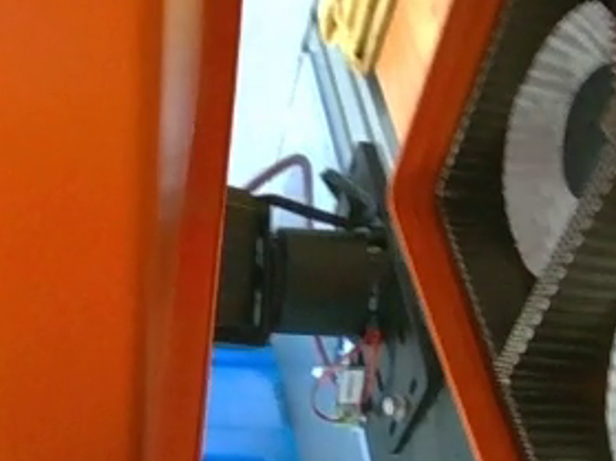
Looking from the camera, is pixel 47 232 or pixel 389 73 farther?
pixel 389 73

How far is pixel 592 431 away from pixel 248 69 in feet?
1.91

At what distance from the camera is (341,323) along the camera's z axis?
0.56m

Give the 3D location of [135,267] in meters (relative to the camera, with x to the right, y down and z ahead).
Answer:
(-0.009, 0.002, 0.050)

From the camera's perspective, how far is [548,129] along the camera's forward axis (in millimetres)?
374

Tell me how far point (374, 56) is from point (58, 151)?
59.8cm

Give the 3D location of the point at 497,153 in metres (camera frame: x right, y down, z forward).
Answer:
(0.070, -0.029, 0.395)

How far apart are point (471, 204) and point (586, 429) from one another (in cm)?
11.3

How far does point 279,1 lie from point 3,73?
0.77 m

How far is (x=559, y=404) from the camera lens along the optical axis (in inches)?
12.51

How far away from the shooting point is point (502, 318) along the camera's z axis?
0.35 meters

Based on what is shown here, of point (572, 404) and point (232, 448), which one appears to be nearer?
point (572, 404)

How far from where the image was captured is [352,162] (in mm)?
669

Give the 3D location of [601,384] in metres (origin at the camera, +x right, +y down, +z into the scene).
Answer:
(0.089, 0.049, 0.318)

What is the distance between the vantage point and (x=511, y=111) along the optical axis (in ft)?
1.27

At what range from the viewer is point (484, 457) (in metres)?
0.31

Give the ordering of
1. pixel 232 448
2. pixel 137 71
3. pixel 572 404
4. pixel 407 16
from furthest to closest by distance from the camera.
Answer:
pixel 232 448
pixel 407 16
pixel 572 404
pixel 137 71

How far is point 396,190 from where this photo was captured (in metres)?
0.41

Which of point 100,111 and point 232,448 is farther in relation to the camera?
point 232,448

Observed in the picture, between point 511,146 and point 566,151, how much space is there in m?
0.03

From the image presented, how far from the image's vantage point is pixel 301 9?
0.80 meters

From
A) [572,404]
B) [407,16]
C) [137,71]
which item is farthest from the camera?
[407,16]
